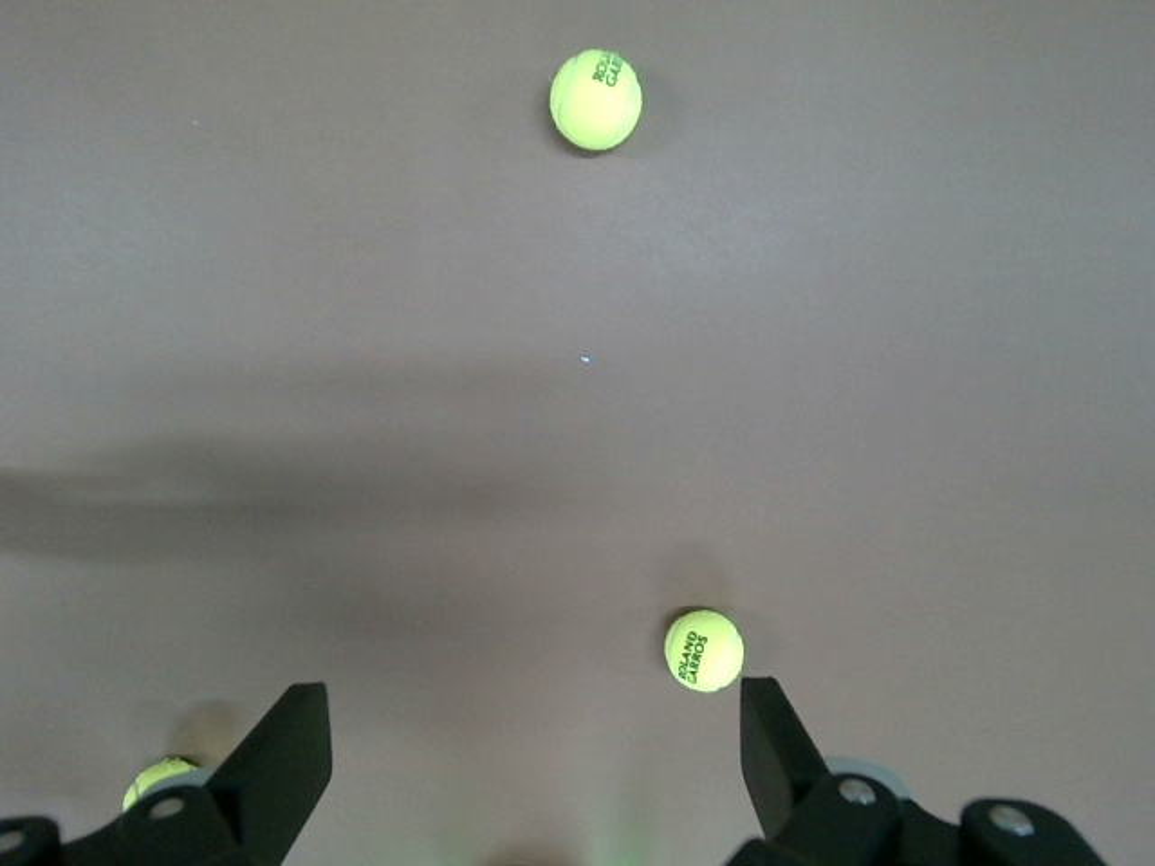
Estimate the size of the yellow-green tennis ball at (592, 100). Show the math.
Actual size ≈ 6.6 cm
Edge pixels: (551, 100), (641, 100)
Size in the image = 641 − 551 = 90 px
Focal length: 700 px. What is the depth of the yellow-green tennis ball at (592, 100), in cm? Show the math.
Depth = focal length × actual size / size in the image = 700 × 6.6 / 90 = 51.3 cm
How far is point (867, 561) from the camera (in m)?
0.637
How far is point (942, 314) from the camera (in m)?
0.589
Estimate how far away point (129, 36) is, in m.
0.542
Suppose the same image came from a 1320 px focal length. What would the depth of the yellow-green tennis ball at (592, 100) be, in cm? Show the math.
Depth = focal length × actual size / size in the image = 1320 × 6.6 / 90 = 96.8 cm
